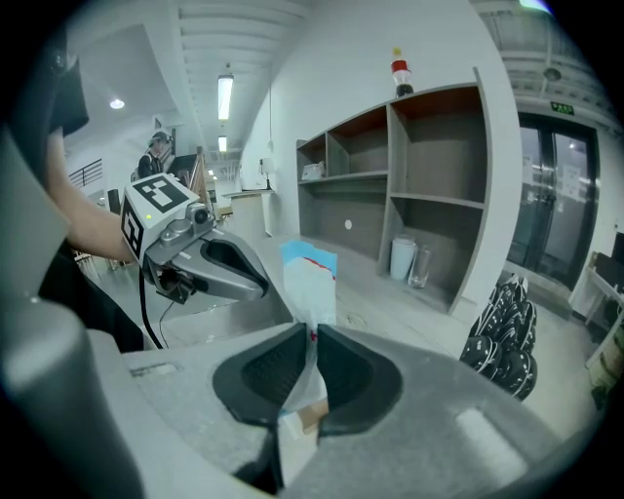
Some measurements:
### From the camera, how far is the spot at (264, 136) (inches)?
About 67.3 in.

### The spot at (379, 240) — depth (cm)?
It's roughly 60.6 cm from the lens.

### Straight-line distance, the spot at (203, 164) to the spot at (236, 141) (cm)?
Close to 121.4 cm.

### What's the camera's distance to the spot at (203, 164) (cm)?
Maybe 326.0 cm.

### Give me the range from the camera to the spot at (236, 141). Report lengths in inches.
Estimated at 140.8 in.

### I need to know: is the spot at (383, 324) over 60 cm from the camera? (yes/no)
No

